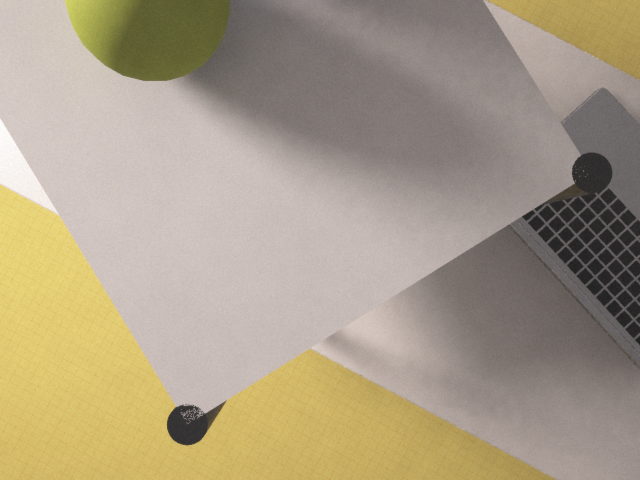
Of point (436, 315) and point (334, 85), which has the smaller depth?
That would be point (334, 85).

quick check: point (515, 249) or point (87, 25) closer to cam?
Point (87, 25) is closest.

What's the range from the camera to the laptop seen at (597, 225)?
Depth: 33.1 inches.

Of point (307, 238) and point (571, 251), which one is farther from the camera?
The more distant is point (571, 251).

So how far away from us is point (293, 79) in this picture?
Point (293, 79) sits about 10.4 inches away.

